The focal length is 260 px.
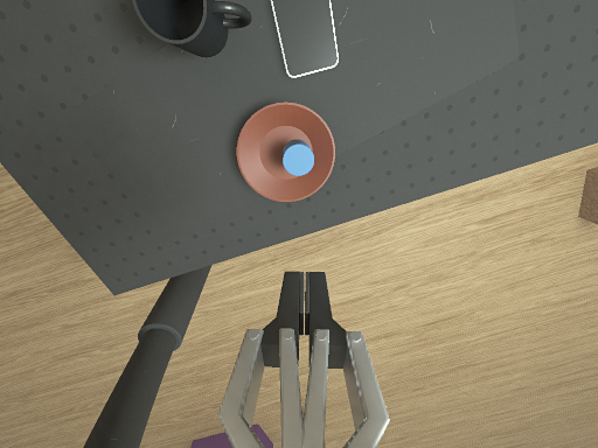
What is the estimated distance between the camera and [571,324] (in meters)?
1.753

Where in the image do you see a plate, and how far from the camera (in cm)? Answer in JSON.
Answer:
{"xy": [270, 145], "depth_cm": 41.5}

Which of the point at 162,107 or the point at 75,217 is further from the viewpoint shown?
the point at 75,217

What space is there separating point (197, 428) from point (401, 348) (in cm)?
163.6

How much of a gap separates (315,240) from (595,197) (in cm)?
134.0

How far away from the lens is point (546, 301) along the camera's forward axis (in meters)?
1.639

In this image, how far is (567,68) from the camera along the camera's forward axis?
15.63 inches

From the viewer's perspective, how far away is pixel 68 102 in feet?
1.228

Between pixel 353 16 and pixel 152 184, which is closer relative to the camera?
pixel 353 16

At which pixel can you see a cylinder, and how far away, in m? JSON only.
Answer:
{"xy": [298, 158], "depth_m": 0.382}

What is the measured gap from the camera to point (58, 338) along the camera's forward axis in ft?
4.970

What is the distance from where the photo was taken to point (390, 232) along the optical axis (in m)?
1.343

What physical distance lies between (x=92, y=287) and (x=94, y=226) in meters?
1.202

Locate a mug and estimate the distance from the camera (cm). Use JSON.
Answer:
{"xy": [187, 21], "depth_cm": 33.9}

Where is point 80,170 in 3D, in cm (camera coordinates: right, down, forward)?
(-34.5, -8.4, 41.7)

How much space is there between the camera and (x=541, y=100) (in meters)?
0.416

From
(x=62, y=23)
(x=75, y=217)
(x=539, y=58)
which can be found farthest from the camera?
(x=75, y=217)

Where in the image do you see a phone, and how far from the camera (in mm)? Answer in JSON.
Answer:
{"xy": [306, 35], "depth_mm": 351}

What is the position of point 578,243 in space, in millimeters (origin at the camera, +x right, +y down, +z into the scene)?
(1533, 106, 1452)

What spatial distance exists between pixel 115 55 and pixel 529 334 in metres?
2.472

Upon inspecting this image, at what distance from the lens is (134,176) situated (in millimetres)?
427
